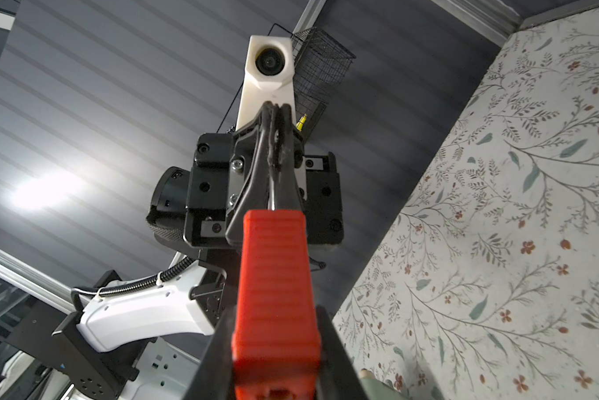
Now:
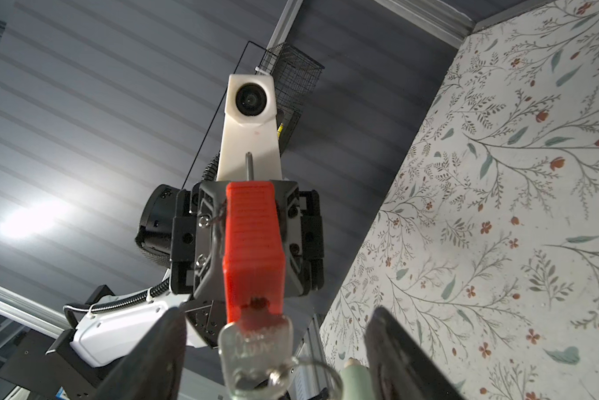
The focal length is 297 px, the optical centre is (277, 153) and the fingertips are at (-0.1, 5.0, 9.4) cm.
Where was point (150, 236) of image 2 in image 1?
[161, 216]
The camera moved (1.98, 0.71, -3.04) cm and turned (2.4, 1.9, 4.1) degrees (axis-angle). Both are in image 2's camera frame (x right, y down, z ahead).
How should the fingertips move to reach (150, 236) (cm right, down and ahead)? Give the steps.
Same point in image 1: (161, 216)
Lens distortion: small
With the camera's turn undone = (161, 216) rotated by (-2.4, -1.9, -4.1) degrees = (154, 239)
Parallax in x = 154 - 150 = 4 px, too small to triangulate
Depth ~ 26.3 cm
Right of the camera ~ -11.2 cm
Down from the camera ~ 6.8 cm
Offset = (right, down, depth) - fingertips = (-11.2, 6.8, 26.3) - (-0.1, 5.0, 9.4) = (-11.1, 1.8, 16.9) cm
Is that point where the fingertips would close? no
